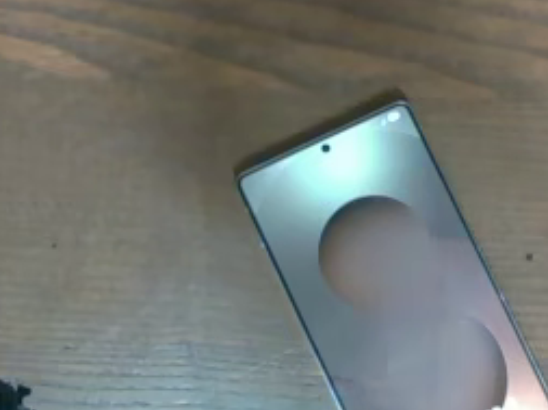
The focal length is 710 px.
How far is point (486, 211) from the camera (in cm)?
29.3
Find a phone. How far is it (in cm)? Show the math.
Position in the image: (442, 395)
Edge pixels: (322, 364), (492, 282)
Size in pixels = sqrt((492 - 322)^2 + (364 - 282)^2) = 189 px
Physical size ≈ 7.4 cm
Distance = focal length * physical size / size in pixels = 710 * 7.4 / 189 = 27.8 cm
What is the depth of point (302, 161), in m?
0.28
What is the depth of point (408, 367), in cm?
27.1
